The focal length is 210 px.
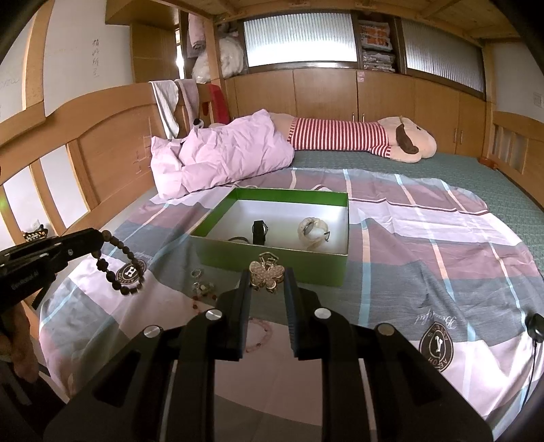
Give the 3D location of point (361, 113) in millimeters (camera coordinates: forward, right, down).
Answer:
(1048, 555, -646)

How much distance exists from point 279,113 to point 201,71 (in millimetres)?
634

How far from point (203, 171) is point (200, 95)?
592mm

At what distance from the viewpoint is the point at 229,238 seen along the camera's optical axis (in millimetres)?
455

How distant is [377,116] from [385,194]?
2.584 ft

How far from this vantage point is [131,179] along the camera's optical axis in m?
0.63

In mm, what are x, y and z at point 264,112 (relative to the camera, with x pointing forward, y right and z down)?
(840, -22, -483)

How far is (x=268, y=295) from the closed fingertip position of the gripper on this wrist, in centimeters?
20.9

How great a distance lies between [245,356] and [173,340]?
0.22 m

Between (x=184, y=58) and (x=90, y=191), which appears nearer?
(x=90, y=191)

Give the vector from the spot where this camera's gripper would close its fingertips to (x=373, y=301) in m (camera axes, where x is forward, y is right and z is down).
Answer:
(0.150, 0.161, 0.088)

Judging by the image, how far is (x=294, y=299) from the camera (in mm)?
87

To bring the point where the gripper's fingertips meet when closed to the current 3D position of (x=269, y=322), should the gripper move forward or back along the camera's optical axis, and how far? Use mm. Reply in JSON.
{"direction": "forward", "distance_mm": 149}

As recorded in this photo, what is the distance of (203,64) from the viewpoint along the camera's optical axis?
1036 mm

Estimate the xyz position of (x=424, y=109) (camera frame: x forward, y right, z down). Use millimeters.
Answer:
(890, 964, -697)

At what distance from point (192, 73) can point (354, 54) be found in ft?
3.57

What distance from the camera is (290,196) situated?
481 mm

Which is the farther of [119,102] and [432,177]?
[432,177]

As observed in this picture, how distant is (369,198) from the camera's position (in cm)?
54.5

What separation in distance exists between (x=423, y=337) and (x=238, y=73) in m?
1.51

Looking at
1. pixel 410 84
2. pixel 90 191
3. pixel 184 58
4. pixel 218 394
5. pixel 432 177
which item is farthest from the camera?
pixel 184 58

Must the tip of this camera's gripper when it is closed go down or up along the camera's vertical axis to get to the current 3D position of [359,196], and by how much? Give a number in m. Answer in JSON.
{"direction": "up", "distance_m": 0.109}

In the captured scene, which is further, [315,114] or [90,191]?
[315,114]

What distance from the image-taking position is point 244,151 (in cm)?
71.8

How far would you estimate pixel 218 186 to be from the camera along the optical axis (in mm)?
704

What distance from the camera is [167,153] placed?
0.68 meters

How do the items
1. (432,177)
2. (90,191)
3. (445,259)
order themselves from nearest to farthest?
(445,259) < (90,191) < (432,177)
